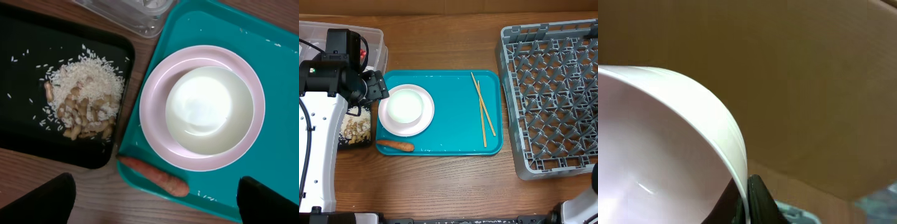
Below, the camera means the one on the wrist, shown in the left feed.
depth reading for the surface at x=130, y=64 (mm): 305
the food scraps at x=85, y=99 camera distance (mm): 291
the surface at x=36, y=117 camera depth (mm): 314
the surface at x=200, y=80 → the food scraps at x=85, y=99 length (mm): 170
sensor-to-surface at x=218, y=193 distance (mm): 331
